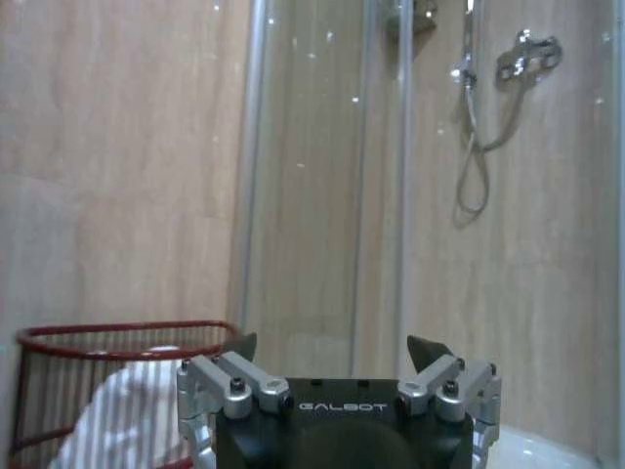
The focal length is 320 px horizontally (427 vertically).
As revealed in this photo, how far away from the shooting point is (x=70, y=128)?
61.2 cm

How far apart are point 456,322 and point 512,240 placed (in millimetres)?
327

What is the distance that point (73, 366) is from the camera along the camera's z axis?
1.970 feet

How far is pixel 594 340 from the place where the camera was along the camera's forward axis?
1056 millimetres

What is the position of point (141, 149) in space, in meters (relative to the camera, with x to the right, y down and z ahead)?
(-0.408, -0.147, 0.710)

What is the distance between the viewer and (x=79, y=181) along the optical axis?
0.62m

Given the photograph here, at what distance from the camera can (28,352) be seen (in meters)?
0.55

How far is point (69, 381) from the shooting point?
1.950 feet

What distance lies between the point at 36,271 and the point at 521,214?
147.1 centimetres

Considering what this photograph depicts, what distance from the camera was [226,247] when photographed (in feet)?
2.88

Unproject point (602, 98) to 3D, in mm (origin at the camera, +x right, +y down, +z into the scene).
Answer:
(976, -360, 1105)

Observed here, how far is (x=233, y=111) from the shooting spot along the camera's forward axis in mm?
903

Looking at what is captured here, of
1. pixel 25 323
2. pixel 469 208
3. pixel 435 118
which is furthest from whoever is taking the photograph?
pixel 435 118

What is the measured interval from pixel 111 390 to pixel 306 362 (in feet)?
1.25

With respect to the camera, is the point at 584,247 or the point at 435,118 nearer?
the point at 584,247

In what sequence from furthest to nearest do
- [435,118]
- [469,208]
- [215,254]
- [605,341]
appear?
[435,118] → [469,208] → [605,341] → [215,254]

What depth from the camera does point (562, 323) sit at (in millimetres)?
1121

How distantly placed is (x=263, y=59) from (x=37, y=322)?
0.71m

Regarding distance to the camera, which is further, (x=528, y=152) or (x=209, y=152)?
(x=528, y=152)

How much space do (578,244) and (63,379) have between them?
1.50 meters

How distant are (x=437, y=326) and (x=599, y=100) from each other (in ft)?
2.76

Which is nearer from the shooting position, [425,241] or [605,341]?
[605,341]

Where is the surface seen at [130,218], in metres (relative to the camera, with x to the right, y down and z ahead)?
(-0.421, -0.030, 0.691)
